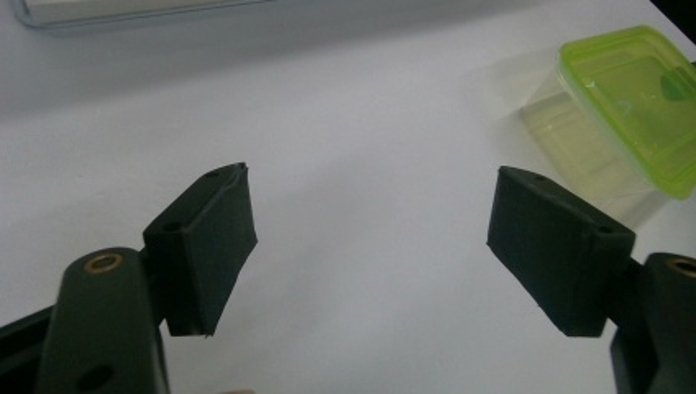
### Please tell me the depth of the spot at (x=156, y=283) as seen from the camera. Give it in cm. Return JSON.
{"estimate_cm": 7.4}

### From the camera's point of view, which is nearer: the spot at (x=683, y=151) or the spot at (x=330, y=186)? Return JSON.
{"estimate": "spot at (x=330, y=186)"}

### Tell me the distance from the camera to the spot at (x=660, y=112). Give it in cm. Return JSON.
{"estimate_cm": 23.2}

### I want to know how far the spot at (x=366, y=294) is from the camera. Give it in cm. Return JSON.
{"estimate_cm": 16.5}

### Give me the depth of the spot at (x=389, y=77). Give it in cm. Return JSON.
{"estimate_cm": 23.2}

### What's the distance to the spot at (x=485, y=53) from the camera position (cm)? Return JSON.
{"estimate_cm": 28.2}

